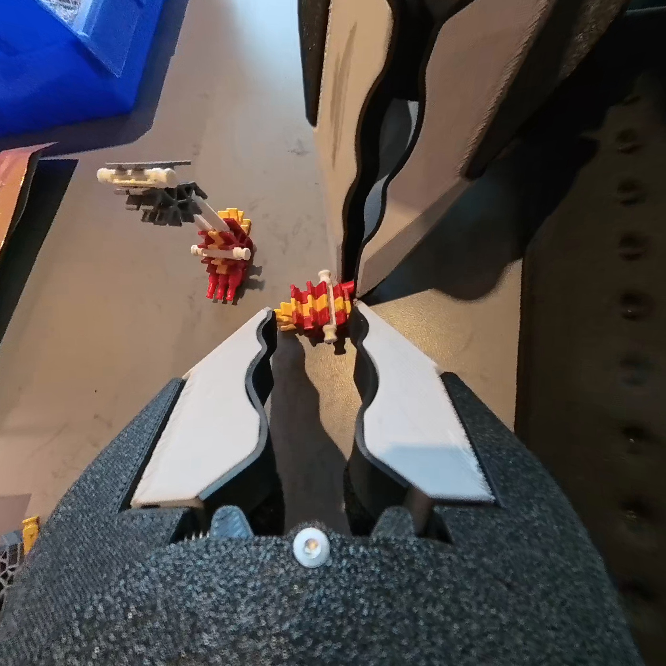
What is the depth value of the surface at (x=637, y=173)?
12.4 cm
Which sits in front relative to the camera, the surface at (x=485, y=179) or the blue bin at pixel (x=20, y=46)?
the surface at (x=485, y=179)
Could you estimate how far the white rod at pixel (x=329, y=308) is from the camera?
14.4 cm
